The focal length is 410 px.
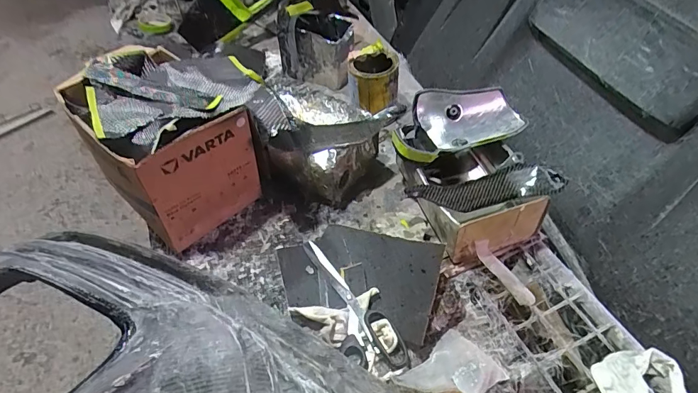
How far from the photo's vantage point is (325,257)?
685 millimetres

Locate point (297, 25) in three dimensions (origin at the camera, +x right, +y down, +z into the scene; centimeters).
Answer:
(-11.8, -39.5, 95.1)

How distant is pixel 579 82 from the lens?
4.134 ft

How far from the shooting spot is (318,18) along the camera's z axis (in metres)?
0.98

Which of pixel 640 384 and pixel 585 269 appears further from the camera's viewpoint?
pixel 585 269

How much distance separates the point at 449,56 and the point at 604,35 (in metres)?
0.63

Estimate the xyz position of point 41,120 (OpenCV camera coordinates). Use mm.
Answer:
(-1622, -402, 2177)

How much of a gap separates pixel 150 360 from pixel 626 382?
1.920ft

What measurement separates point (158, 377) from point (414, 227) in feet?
1.37

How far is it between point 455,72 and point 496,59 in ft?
0.64

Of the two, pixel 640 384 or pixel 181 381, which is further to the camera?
pixel 640 384

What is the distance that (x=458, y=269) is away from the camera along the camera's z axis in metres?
0.67

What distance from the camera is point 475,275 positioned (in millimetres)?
671

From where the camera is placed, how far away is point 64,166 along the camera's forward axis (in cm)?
203.4

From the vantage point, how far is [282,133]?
68.6 cm

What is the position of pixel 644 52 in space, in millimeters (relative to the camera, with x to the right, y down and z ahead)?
(752, -368, 1051)

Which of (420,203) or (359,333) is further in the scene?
(420,203)

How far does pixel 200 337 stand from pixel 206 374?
1.70 inches

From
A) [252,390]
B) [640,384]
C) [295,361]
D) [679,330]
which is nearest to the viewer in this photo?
[252,390]

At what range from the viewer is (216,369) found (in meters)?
0.43

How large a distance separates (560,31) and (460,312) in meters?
1.05

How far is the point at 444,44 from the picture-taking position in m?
1.68

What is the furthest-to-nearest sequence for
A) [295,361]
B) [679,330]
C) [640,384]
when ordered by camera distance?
[679,330] → [640,384] → [295,361]
